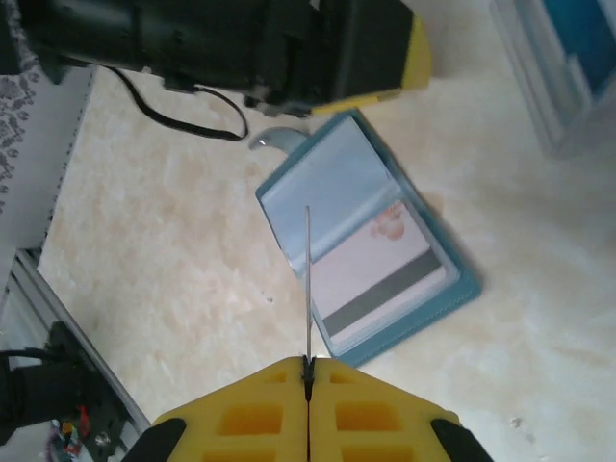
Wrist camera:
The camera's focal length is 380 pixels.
Along the viewing direction, how far away is the open card holder @ [318, 184]? Answer: By my estimate, the open card holder @ [318, 184] is 27.6cm from the camera.
How far does the striped card @ [380, 279] lie from the point of view of this shot? Answer: By my estimate, the striped card @ [380, 279] is 23.2cm from the camera.
Is the separation between the spot at pixel [428, 371] and the camera under 10cm? Answer: no
If I'm looking through this camera, how far away is the spot at pixel [319, 345]? Answer: The camera depth at the spot at pixel [319, 345] is 26.2cm.
The spot at pixel [30, 252] or the spot at pixel [232, 414]: which one is nearer the camera? Answer: Weighing the spot at pixel [30, 252] against the spot at pixel [232, 414] for camera distance, the nearer is the spot at pixel [232, 414].
